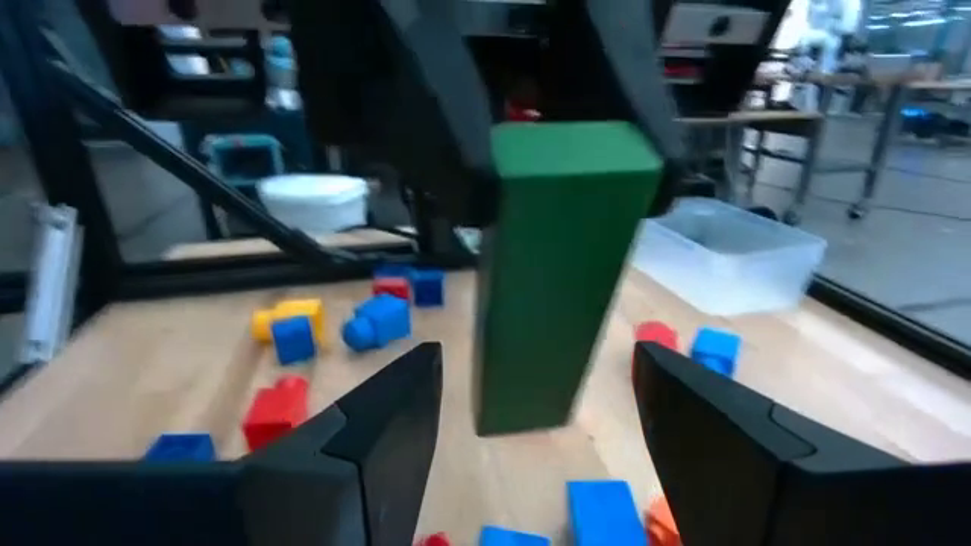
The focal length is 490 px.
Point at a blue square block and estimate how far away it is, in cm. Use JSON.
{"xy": [292, 331], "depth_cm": 40.4}
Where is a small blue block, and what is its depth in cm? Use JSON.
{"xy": [604, 517], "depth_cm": 22.9}
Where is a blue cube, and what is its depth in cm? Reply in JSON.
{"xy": [716, 346], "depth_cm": 36.4}
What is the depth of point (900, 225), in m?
3.123
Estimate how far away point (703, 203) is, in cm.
62.3
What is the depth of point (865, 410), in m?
0.343
